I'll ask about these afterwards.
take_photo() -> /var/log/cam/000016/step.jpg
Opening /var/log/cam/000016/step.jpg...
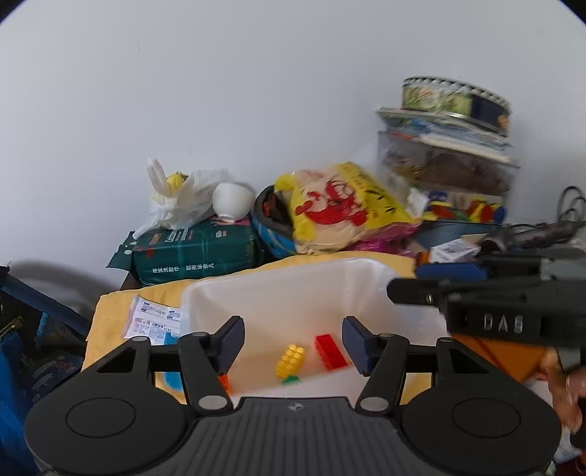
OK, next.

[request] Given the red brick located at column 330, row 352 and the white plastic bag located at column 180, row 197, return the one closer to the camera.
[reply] The red brick is closer.
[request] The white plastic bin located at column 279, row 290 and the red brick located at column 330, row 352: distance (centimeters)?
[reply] I get 12.5 centimeters.
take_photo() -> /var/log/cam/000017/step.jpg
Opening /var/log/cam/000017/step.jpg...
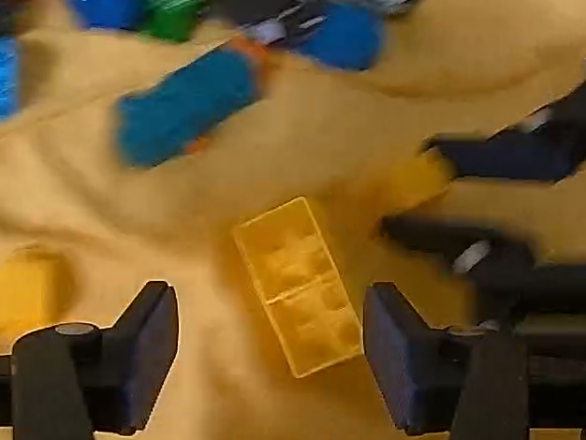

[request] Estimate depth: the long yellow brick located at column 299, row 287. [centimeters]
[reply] Around 19.9 centimeters.
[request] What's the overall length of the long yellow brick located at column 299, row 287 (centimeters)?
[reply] It's 5.0 centimeters long.
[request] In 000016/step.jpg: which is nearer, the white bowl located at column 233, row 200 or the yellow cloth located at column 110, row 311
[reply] It looks like the yellow cloth is nearer.
